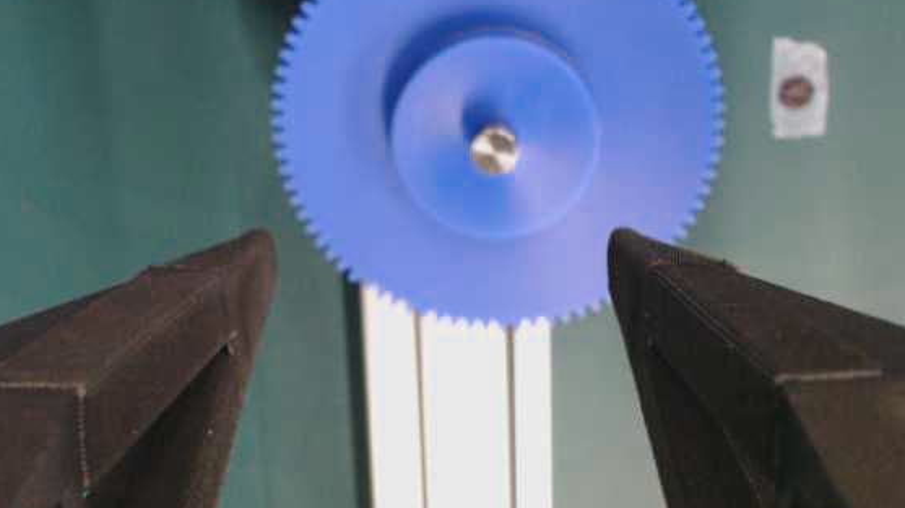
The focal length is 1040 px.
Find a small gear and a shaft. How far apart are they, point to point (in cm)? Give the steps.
Small gear: pixel (619, 148), depth ~ 28.5 cm
Shaft: pixel (493, 148), depth ~ 26.7 cm
Gap in the image plane ~ 3.5 cm
Depth gap = 28.5 - 26.7 = 1.8 cm
Total distance = sqrt(gap in the image plane**2 + depth gap**2) = sqrt(3.5**2 + 1.8**2) = 3.9 cm
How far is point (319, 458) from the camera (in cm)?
38.0
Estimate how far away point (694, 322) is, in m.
0.118
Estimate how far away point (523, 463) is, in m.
0.365
